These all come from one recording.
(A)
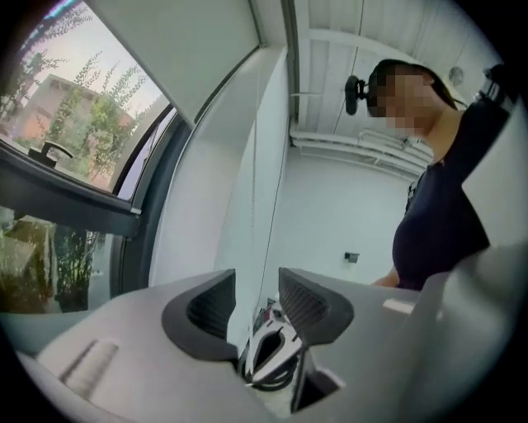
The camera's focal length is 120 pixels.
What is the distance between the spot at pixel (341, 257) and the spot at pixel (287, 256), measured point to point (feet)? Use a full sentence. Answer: Measured point to point, the spot at pixel (341, 257) and the spot at pixel (287, 256) are 2.6 feet apart.
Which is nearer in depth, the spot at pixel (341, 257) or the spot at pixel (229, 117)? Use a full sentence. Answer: Of the spot at pixel (341, 257) and the spot at pixel (229, 117), the one in front from the camera's view is the spot at pixel (229, 117).
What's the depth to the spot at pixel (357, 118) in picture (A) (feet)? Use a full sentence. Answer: The distance between the lens and the spot at pixel (357, 118) in picture (A) is 4.2 feet.
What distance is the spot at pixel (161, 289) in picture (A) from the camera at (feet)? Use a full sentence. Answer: The spot at pixel (161, 289) in picture (A) lies at roughly 0.2 feet from the camera.
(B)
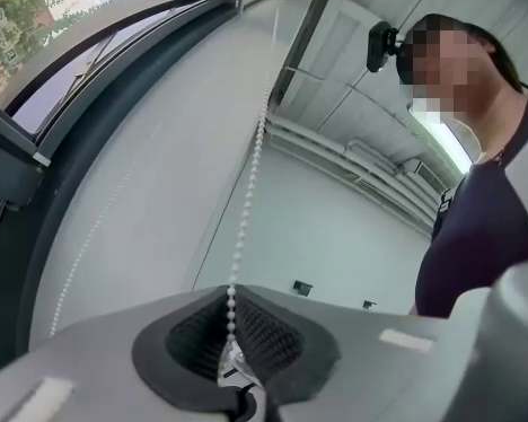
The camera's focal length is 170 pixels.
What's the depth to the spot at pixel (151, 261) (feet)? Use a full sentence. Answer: The spot at pixel (151, 261) has a depth from the camera of 0.6 feet.
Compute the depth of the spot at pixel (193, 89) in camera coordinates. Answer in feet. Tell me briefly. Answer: The spot at pixel (193, 89) sits 0.9 feet from the camera.
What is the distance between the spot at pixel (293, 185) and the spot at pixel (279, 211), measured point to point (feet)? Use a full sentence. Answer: The real-world distance between the spot at pixel (293, 185) and the spot at pixel (279, 211) is approximately 1.3 feet.
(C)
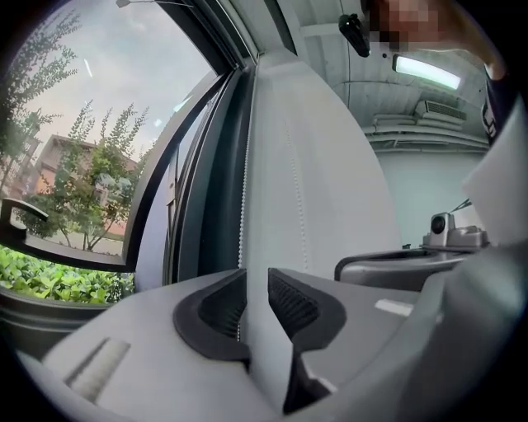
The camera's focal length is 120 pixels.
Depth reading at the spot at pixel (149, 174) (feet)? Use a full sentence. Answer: From the lens, the spot at pixel (149, 174) is about 0.8 feet away.
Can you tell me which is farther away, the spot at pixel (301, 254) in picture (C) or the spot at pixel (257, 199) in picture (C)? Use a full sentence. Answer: Between the spot at pixel (301, 254) in picture (C) and the spot at pixel (257, 199) in picture (C), the greater distance from the camera belongs to the spot at pixel (257, 199) in picture (C).
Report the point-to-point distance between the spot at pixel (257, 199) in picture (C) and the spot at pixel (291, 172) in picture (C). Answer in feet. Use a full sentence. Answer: A straight line from the spot at pixel (257, 199) in picture (C) to the spot at pixel (291, 172) in picture (C) would be 0.2 feet long.
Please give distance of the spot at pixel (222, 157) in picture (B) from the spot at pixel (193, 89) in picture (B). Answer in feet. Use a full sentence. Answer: The estimated distance from the spot at pixel (193, 89) in picture (B) to the spot at pixel (222, 157) in picture (B) is 0.6 feet.
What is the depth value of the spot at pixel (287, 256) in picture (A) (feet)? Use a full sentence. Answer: The spot at pixel (287, 256) in picture (A) has a depth from the camera of 5.5 feet.
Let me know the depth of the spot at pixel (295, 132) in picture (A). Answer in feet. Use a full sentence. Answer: The spot at pixel (295, 132) in picture (A) sits 5.1 feet from the camera.
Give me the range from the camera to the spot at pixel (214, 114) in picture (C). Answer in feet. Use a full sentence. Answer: The camera sees the spot at pixel (214, 114) in picture (C) at a depth of 0.7 feet.
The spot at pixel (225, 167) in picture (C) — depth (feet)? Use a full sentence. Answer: The distance between the lens and the spot at pixel (225, 167) in picture (C) is 0.7 feet.
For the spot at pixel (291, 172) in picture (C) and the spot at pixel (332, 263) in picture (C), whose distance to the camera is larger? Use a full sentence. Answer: Of the spot at pixel (291, 172) in picture (C) and the spot at pixel (332, 263) in picture (C), the more distant from the viewpoint is the spot at pixel (291, 172) in picture (C).
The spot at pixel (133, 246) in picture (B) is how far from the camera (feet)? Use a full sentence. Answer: The camera sees the spot at pixel (133, 246) in picture (B) at a depth of 0.6 feet.
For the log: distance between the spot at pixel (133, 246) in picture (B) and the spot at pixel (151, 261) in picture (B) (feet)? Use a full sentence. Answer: The Euclidean distance from the spot at pixel (133, 246) in picture (B) to the spot at pixel (151, 261) in picture (B) measures 0.1 feet.
